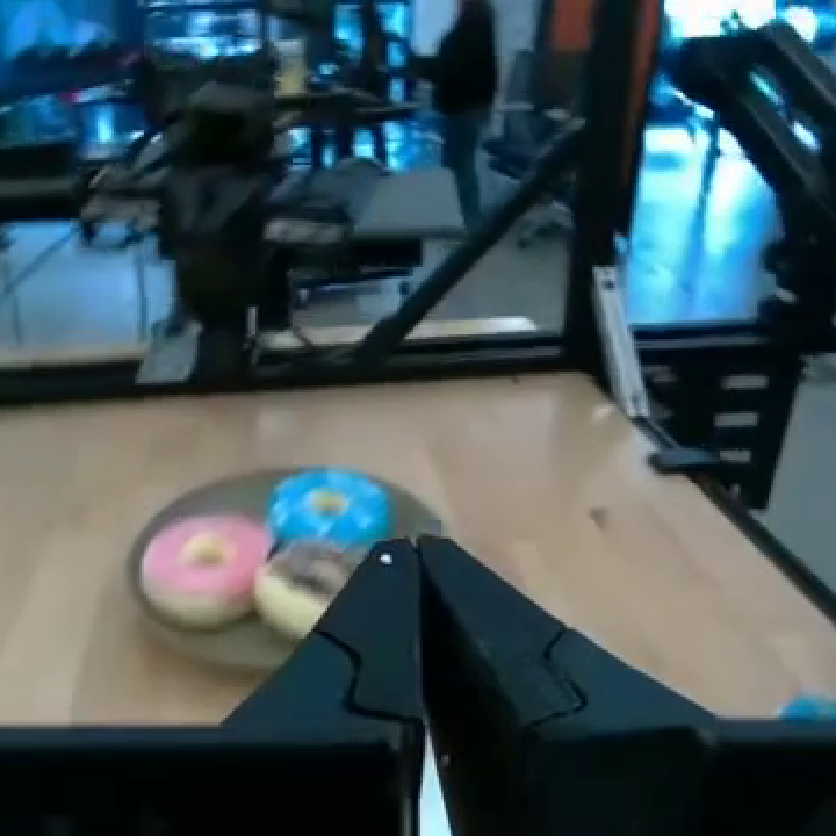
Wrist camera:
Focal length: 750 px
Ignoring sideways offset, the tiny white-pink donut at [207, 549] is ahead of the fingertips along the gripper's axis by 30.6 cm.
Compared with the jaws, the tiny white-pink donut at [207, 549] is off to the left.
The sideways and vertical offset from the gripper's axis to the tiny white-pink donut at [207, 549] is 8.9 cm left and 17.0 cm down.
